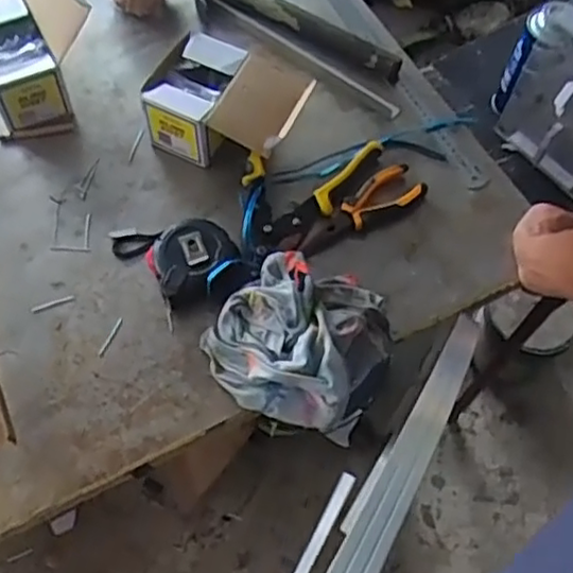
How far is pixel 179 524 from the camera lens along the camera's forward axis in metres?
1.372

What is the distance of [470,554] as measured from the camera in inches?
53.45

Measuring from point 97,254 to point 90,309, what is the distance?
65 mm

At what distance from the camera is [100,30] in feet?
2.965

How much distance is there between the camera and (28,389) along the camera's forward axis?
66.9 cm

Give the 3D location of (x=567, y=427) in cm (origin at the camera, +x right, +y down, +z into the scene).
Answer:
(58.2, 29.1, 150.8)

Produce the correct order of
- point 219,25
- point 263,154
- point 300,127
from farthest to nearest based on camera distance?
point 219,25 → point 300,127 → point 263,154

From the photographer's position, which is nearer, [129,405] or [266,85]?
[129,405]

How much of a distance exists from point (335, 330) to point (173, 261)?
17.5 centimetres

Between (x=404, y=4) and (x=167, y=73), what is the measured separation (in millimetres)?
1363

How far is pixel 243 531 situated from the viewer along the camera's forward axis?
1.368m

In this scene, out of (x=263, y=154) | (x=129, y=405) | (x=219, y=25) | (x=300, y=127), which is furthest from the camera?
(x=219, y=25)

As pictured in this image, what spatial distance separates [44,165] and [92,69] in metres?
0.138

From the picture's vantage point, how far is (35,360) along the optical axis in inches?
26.92

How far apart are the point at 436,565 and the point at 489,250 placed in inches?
31.18

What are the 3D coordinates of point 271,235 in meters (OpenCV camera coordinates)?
(-0.016, -0.054, 0.741)

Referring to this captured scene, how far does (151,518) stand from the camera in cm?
138.0

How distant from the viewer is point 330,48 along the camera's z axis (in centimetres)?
88.1

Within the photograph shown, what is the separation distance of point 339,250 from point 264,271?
0.296ft

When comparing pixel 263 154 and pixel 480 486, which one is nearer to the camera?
pixel 263 154

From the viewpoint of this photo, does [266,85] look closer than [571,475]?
Yes

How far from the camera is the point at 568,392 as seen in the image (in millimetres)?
1532

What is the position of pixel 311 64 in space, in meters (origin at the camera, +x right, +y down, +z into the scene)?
(0.031, -0.277, 0.873)
